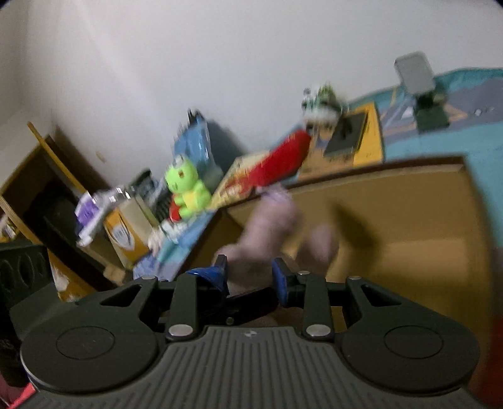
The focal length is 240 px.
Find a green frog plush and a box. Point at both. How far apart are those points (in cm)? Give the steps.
Green frog plush: pixel (191, 195), depth: about 65.1 cm
Box: pixel (129, 225), depth: about 69.3 cm
Gap in the image plane: about 24.5 cm
Depth gap = 69.3 - 65.1 = 4.2 cm
Total distance = sqrt(gap in the image plane^2 + depth gap^2) = sqrt(24.5^2 + 4.2^2) = 24.9 cm
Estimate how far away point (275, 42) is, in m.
0.46
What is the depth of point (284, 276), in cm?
11.0
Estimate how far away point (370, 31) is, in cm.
34.3
